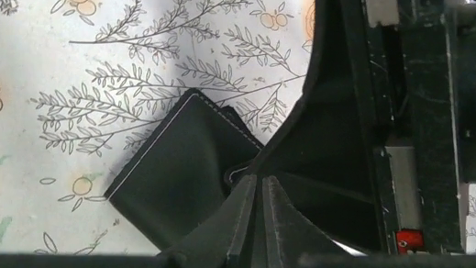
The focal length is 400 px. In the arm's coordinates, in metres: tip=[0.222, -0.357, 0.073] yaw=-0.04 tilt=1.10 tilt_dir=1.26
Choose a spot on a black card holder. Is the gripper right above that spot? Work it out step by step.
Black card holder: at (168, 190)
Spot straight below the gripper: (209, 187)
Gap right in the picture ≈ -0.020 m
Gap up in the picture ≈ -0.002 m
Picture right, in the arm's axes = (cos(yaw), sin(yaw)) = (cos(-0.04), sin(-0.04)) = (0.999, -0.040)
Picture up, in the arm's axes = (-sin(yaw), cos(yaw)) = (0.040, 0.999)
Move = gap right × picture right + gap up × picture up = -0.020 × (0.999, -0.040) + (-0.002) × (0.040, 0.999) = (-0.020, -0.001) m
New position = tip + move = (0.222, -0.357) + (-0.020, -0.001) = (0.202, -0.358) m
Distance to move = √((-0.020)² + (-0.001)²) = 0.02002 m
Lined up (within 0.02 m)? 0.02002 ≥ 0.02, so no
